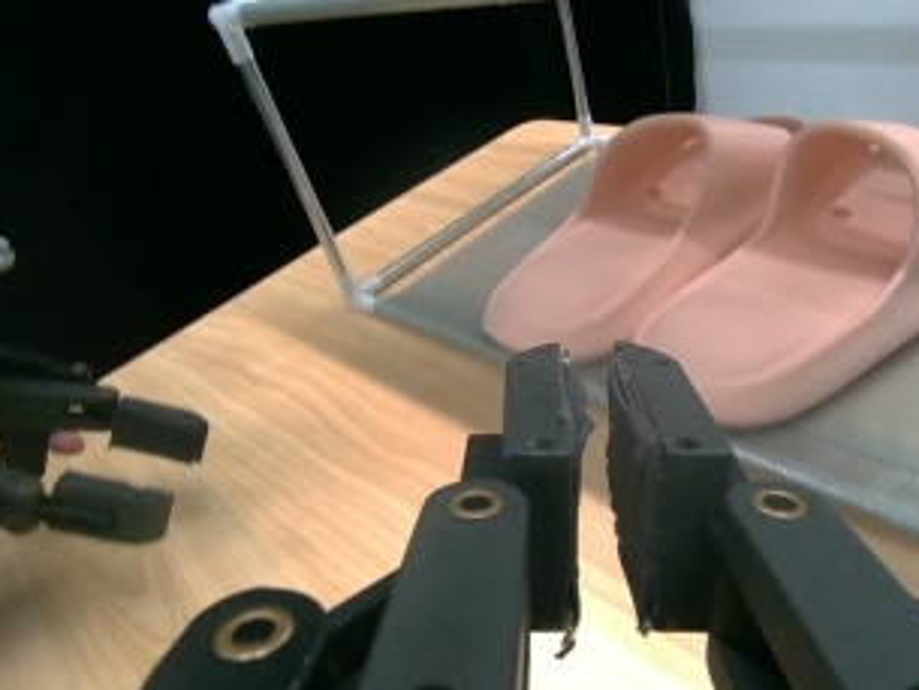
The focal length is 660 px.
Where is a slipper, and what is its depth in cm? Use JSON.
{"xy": [917, 260], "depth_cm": 27.9}
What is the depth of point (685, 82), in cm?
169.1
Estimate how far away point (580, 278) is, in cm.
35.1
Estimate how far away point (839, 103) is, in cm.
158.5
